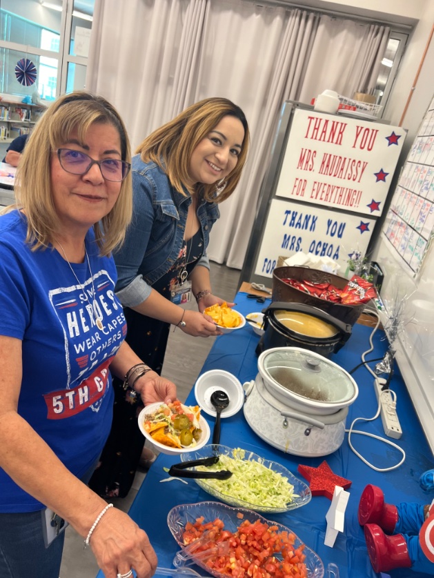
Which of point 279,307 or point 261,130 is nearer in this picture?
point 279,307

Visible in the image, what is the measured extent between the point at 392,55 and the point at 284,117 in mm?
2260

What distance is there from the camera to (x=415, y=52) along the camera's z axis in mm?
3301

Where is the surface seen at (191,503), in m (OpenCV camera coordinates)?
(-0.05, 0.45, 0.82)

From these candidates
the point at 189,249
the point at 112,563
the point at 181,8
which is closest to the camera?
the point at 112,563

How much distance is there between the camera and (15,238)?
736mm

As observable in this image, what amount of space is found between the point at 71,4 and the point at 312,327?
530 cm

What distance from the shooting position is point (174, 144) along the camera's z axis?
4.74ft

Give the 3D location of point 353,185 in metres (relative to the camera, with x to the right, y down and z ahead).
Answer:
(0.98, -0.74, 2.81)

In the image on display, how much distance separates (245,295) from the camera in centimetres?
215

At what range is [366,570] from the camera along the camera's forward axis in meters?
0.81

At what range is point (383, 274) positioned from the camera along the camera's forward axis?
91.4 inches

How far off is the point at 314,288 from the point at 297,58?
3.41 meters

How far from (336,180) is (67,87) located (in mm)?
4113

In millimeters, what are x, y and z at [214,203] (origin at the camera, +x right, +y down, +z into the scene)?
(-12, -389, 1770)

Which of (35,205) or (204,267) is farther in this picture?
(204,267)

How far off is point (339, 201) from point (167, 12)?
312cm

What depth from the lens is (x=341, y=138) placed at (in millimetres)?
2725

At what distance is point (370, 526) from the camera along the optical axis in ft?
2.78

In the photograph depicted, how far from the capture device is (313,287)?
1773 millimetres

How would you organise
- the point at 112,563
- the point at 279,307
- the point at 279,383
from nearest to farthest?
the point at 112,563 → the point at 279,383 → the point at 279,307

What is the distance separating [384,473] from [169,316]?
85 centimetres

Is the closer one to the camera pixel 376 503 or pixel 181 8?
pixel 376 503
